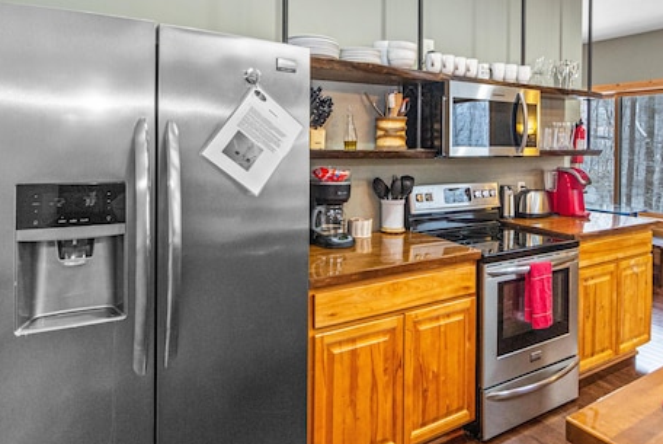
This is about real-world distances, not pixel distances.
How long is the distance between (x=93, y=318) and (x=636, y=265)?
9.99ft

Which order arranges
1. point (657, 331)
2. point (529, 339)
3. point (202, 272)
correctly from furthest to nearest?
point (657, 331)
point (529, 339)
point (202, 272)

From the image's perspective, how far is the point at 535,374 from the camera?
257 cm

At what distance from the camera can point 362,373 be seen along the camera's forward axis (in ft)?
6.67

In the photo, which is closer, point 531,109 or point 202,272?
point 202,272

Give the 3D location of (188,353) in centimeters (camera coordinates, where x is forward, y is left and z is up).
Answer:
(159, 44, -40)

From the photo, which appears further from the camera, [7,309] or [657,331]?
[657,331]

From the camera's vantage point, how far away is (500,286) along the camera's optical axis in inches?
93.8

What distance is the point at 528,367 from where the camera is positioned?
2.53m

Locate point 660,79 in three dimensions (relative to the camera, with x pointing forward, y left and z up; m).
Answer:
(5.28, -3.41, 1.47)

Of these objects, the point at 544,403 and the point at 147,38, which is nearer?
the point at 147,38

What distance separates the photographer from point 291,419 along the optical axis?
1820mm

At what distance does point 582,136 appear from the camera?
3570 mm

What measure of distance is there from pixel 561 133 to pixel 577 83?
50 cm

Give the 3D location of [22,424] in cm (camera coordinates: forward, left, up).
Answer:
(139, 82, -54)

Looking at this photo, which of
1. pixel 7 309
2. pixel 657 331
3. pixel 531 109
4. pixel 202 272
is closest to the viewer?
pixel 7 309

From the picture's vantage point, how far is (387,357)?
2092mm

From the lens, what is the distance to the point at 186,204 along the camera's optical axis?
1564 mm

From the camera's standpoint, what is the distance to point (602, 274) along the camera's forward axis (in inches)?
115

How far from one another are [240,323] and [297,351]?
251mm

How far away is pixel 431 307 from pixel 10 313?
1524 mm

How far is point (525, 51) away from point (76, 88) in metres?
3.01

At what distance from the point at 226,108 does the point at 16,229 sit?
67 cm
